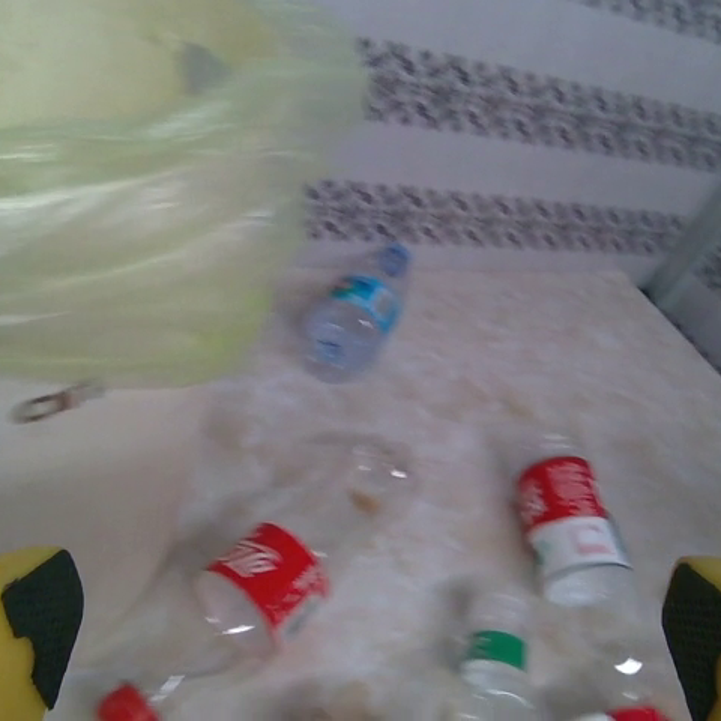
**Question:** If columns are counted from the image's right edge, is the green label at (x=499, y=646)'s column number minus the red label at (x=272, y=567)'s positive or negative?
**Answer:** negative

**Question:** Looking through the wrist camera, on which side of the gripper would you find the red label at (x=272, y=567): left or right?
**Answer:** left

